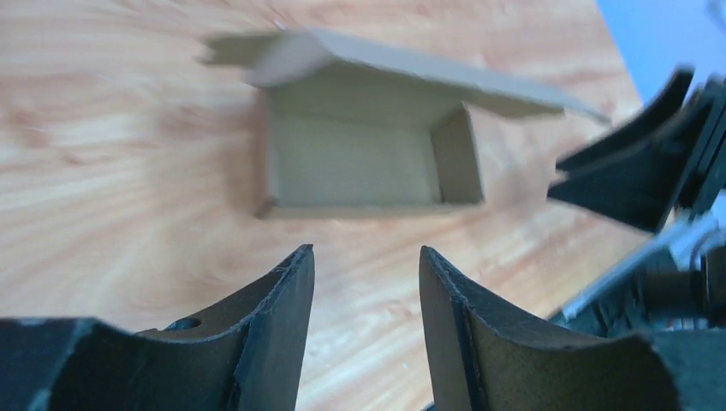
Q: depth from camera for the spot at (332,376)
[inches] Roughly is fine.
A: 11 inches
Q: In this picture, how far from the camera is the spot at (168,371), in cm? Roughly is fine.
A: 5 centimeters
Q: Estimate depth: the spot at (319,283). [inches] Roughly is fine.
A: 11 inches
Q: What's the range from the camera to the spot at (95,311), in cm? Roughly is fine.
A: 22 centimeters
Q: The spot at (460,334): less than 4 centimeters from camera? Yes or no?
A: No
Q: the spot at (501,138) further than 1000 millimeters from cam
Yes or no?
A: No
